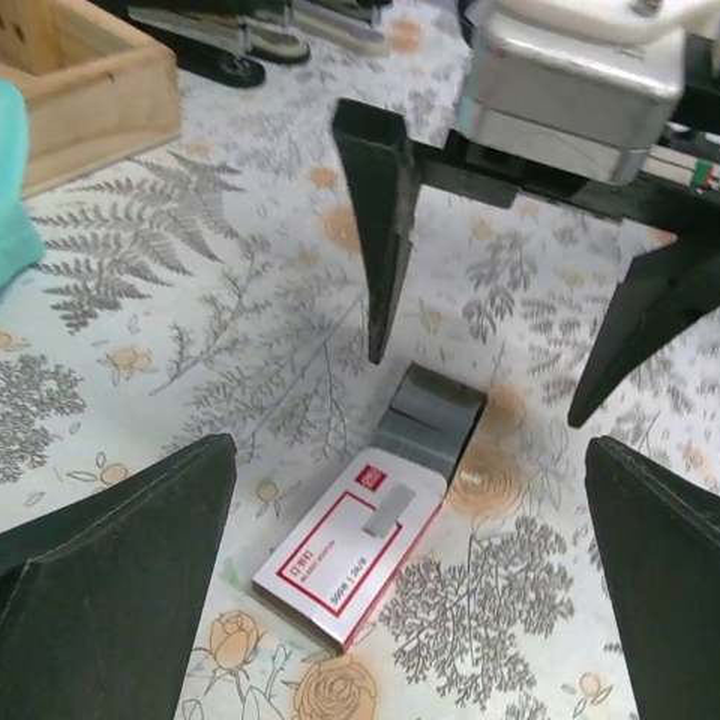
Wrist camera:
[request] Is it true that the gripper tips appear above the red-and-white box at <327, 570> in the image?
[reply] Yes.
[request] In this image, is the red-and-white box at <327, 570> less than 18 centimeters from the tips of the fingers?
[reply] Yes.
